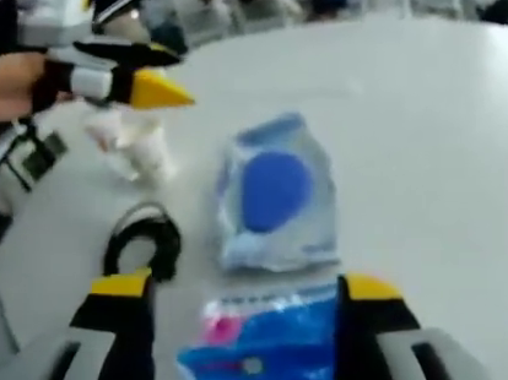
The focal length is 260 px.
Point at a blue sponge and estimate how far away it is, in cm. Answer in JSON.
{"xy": [276, 183], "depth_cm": 27.8}
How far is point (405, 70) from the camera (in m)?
0.40
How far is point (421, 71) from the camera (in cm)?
38.5
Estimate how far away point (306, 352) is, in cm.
12.9
